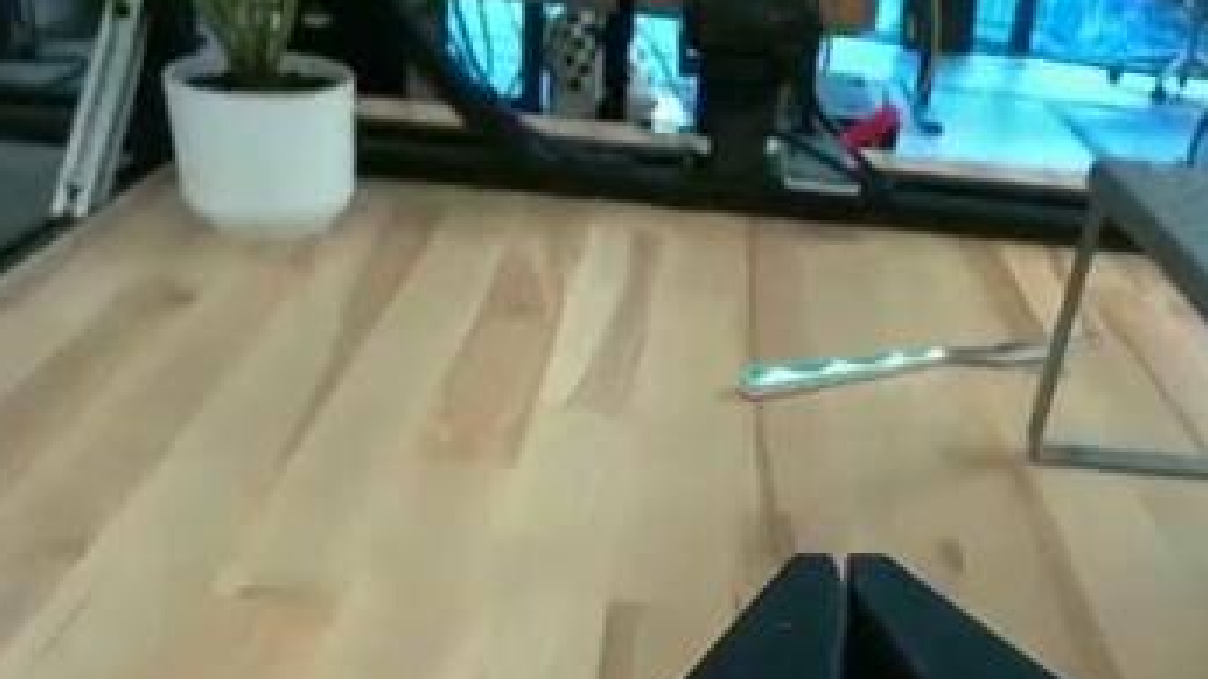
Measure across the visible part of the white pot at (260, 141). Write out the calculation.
Physical size ≈ 7.8 cm
Opposite edges: (259, 92), (259, 236)
Size in the image = 236 - 92 = 144 px
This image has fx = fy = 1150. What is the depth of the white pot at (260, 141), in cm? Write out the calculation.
Distance = focal length × physical size / size in the image = 1150 × 7.8 / 144 = 62.3 cm
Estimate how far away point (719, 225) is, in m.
0.731
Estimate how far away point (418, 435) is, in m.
0.471
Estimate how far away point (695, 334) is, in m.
0.587
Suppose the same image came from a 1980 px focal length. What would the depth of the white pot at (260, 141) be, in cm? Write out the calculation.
Distance = focal length × physical size / size in the image = 1980 × 7.8 / 144 = 107.2 cm
